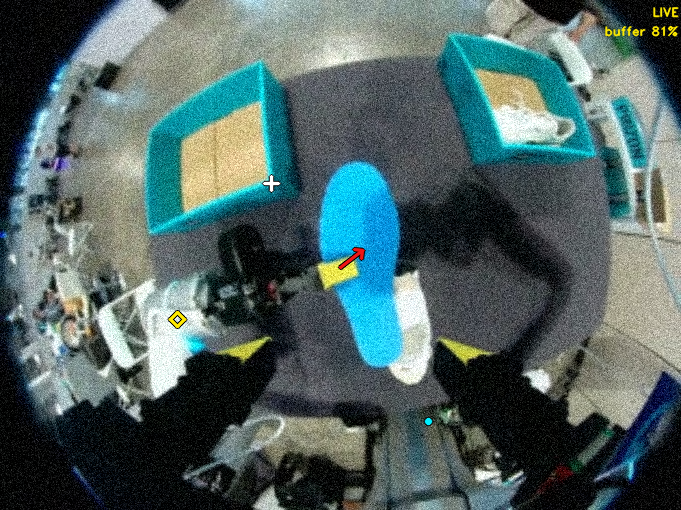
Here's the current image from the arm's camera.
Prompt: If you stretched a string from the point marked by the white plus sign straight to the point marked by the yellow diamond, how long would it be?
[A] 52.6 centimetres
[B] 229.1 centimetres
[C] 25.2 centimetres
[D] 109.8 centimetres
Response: C

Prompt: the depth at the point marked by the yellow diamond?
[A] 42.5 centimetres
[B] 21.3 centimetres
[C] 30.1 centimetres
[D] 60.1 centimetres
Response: B

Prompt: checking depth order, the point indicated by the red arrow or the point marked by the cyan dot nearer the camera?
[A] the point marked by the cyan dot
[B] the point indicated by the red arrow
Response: B

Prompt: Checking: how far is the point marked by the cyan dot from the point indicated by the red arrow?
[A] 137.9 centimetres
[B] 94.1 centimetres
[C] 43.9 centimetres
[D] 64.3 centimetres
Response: B

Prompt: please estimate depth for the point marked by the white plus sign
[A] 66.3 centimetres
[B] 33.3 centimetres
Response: B

